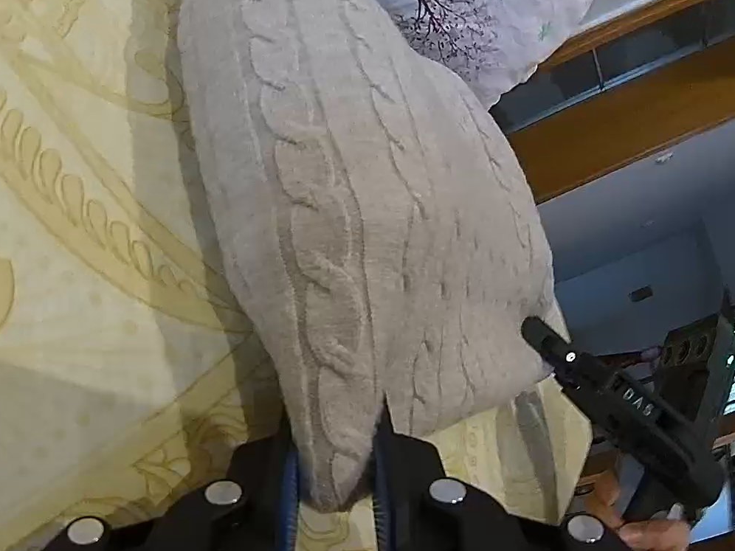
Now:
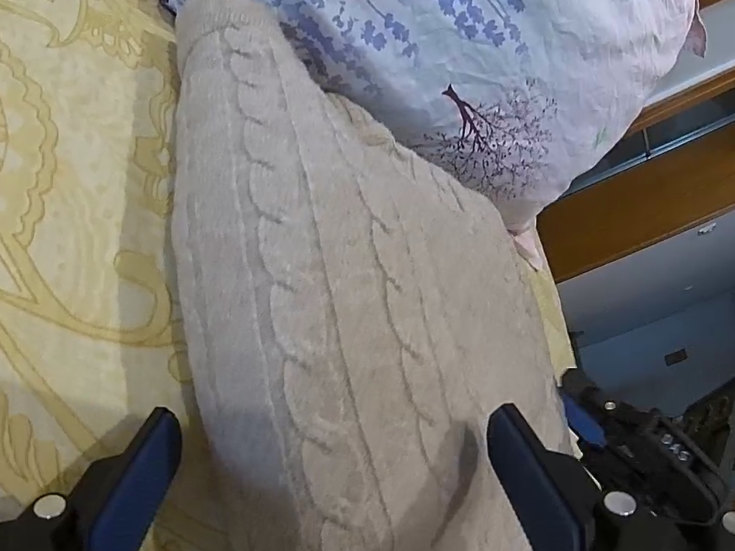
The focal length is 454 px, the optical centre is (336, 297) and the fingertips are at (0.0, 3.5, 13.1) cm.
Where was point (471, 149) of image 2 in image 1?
[427, 30]
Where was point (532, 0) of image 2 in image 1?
out of view
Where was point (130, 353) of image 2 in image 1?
[150, 121]
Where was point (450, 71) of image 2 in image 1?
out of view
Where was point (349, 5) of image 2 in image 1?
out of view
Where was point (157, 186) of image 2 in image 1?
[166, 17]
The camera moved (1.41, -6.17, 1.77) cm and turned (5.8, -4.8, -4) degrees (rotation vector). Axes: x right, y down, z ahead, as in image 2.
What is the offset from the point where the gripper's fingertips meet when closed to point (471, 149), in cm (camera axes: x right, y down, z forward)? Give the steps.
Match in image 1: (427, 30)
Lens distortion: too large to triangulate
Depth by eye ≈ 27.8 cm
Right of the camera ≈ 8.9 cm
Down from the camera ≈ -9.7 cm
From the fingertips = (right, down, depth) - fingertips = (8.9, -9.7, 27.8) - (0.0, 3.5, 13.1) = (8.9, -13.2, 14.7) cm
Would the fingertips close on that exact spot? no
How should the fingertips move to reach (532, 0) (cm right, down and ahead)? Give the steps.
Match in image 1: out of view, so can't triangulate
Depth by eye ≈ 19.6 cm
Right of the camera ≈ 10.9 cm
Down from the camera ≈ -16.6 cm
From the fingertips = (right, down, depth) - fingertips = (10.9, -16.6, 19.6) - (0.0, 3.5, 13.1) = (10.9, -20.1, 6.5) cm
Would the fingertips close on that exact spot? no
